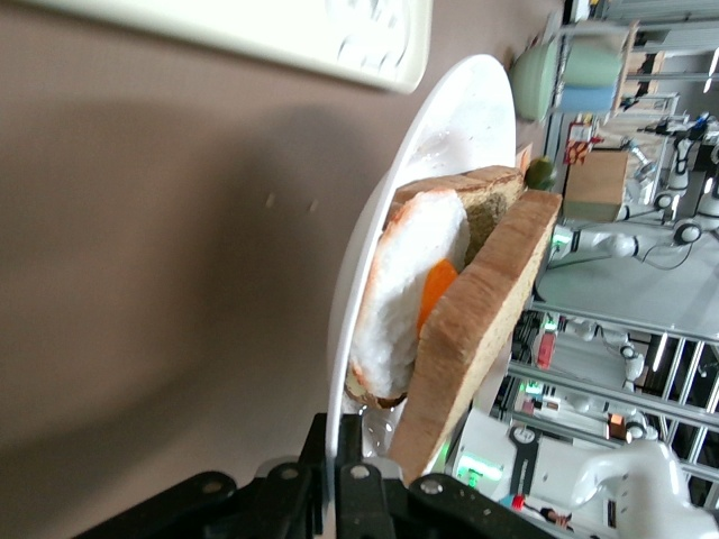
Find out if pixel (276, 224) is farther than 60 cm from the camera
No
Does the photo show a plate?
Yes
